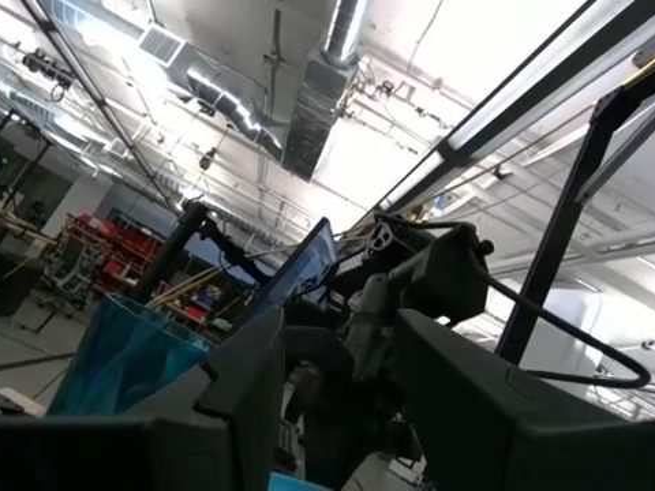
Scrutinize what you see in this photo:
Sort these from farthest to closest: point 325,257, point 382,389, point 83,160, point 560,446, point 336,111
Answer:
point 83,160
point 336,111
point 325,257
point 382,389
point 560,446

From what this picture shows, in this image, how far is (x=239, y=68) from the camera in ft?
11.915

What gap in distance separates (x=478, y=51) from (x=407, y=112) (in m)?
0.767

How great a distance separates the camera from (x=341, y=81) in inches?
108.23

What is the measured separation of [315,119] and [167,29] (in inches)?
61.25

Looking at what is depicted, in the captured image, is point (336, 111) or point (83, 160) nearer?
point (336, 111)

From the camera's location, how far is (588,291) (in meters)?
3.845

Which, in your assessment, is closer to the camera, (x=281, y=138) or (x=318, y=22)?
(x=318, y=22)

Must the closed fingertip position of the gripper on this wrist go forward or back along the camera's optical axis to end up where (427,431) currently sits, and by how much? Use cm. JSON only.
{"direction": "back", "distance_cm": 2.4}

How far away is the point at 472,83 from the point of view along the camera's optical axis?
271.9 centimetres

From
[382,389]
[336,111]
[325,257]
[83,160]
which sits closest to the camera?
[382,389]

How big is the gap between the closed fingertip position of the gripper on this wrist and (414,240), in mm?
307

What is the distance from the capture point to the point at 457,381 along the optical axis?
7.4 centimetres

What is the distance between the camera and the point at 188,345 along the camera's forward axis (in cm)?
22.8

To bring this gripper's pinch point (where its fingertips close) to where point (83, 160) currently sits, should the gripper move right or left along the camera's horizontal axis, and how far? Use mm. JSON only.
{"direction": "left", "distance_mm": 3017}

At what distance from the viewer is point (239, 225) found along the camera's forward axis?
18.930 feet

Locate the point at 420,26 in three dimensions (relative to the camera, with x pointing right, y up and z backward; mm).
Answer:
(524, 1238, -2531)

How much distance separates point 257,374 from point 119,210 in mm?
5933

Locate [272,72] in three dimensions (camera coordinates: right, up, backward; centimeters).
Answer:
(-44.1, 136.2, -347.3)

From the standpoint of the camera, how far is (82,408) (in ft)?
0.745

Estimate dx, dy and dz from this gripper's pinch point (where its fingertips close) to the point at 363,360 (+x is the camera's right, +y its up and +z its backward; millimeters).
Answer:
(24, -68, -229)

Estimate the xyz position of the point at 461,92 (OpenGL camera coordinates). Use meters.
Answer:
(0.837, 0.962, -2.823)

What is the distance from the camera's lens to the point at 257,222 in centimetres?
584.0

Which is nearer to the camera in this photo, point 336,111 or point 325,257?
point 325,257

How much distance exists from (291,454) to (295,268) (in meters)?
0.455

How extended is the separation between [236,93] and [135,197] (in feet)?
8.709
